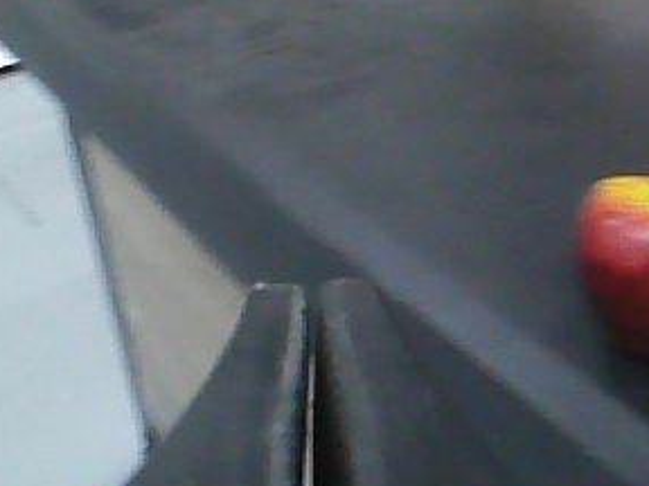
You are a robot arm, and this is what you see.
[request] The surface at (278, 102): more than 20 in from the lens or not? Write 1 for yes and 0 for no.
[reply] 1
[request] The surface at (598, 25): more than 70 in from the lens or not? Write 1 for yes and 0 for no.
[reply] 0
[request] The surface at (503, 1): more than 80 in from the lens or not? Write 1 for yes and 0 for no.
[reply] 0
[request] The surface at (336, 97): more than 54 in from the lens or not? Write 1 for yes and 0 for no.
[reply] 0
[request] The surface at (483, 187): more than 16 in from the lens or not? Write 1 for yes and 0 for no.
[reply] 1
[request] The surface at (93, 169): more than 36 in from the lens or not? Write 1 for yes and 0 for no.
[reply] 1
